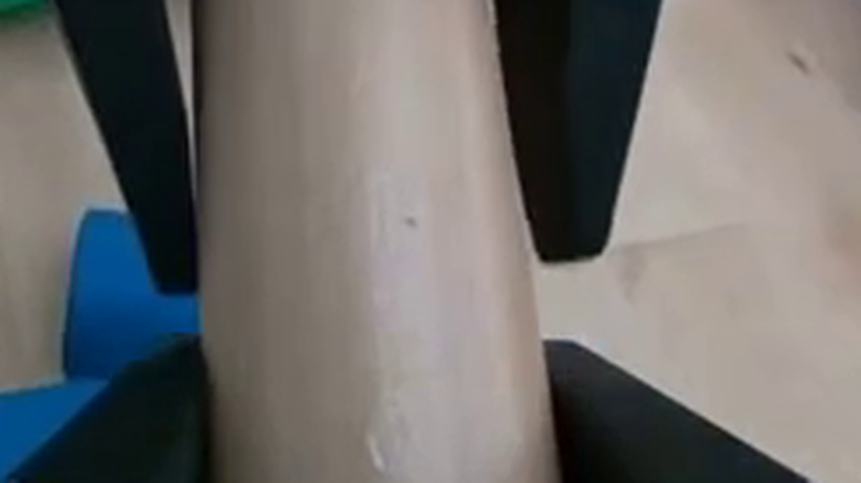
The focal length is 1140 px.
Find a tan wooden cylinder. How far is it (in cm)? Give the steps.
Pixel: (372, 313)
Endpoints: (200, 227), (518, 207)
Apparent span = sqrt((518 - 200)**2 + (227 - 207)**2) = 319 px
Real span ~ 2.7 cm
Distance from the camera = focal length * real span / apparent span = 1140 * 2.7 / 319 = 9.6 cm
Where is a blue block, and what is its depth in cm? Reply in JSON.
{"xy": [124, 320], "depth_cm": 23.0}
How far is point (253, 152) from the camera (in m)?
0.097
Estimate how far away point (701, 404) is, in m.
0.251
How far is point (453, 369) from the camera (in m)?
0.087
